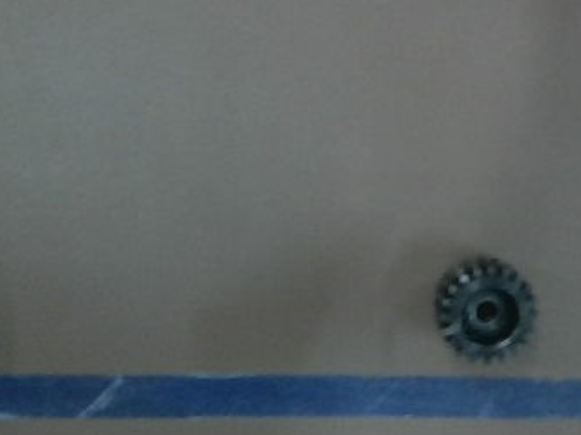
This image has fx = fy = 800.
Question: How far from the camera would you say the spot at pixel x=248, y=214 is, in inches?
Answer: 7.0 inches.

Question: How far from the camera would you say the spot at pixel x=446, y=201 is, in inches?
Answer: 6.9 inches.

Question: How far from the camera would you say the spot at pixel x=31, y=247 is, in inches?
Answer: 7.0 inches.

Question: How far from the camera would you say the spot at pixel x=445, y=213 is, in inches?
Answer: 6.9 inches.

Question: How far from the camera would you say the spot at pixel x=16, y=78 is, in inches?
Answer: 6.8 inches.

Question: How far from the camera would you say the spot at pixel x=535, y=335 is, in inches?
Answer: 7.2 inches.

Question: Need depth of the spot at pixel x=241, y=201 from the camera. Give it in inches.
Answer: Approximately 6.9 inches.

